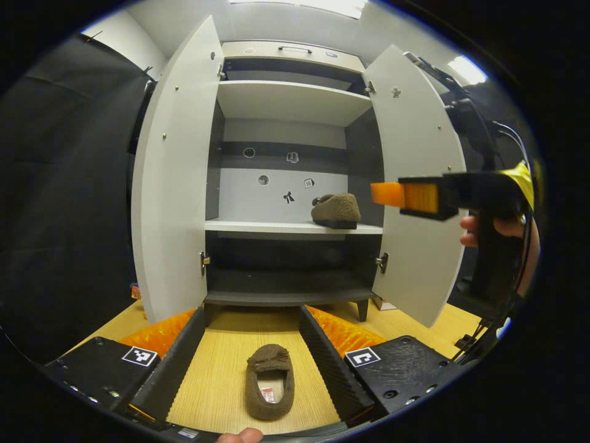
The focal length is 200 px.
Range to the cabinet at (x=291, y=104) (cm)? 56.0 cm
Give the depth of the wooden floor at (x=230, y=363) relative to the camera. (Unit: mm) 269 mm
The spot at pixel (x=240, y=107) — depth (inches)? 22.0 in
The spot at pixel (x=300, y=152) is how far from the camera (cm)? 73.0 cm
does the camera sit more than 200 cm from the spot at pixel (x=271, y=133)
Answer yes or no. no
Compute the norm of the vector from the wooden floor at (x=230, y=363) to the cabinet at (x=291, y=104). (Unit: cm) 82.0 cm
